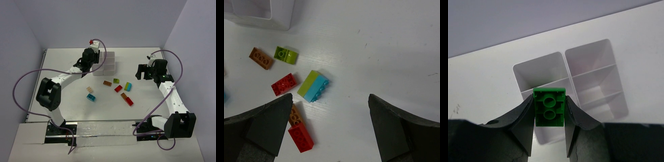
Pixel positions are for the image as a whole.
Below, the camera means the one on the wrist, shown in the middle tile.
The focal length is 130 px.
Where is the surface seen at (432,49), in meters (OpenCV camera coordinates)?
(0.202, -0.064, 0.271)

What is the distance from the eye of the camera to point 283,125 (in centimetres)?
12.7

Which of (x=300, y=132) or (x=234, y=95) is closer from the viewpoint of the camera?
(x=300, y=132)

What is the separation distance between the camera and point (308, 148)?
306 mm

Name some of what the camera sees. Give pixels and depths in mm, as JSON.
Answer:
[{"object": "tabletop", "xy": [375, 50], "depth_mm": 295}]

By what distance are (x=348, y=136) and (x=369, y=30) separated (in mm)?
249

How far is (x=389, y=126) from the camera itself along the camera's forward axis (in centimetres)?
9.2

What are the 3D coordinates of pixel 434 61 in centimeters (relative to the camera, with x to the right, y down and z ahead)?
(20.6, -3.9, 27.1)

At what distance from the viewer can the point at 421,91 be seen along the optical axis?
276mm

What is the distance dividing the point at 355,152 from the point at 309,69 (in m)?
0.224

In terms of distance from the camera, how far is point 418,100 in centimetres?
27.7

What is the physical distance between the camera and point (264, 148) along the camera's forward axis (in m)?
0.092

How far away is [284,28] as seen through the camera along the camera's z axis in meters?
0.323

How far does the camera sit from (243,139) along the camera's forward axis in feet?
0.234

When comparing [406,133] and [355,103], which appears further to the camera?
[355,103]

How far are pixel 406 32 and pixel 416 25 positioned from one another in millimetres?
24

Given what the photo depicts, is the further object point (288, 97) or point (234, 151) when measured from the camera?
point (288, 97)

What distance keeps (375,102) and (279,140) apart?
0.308 feet
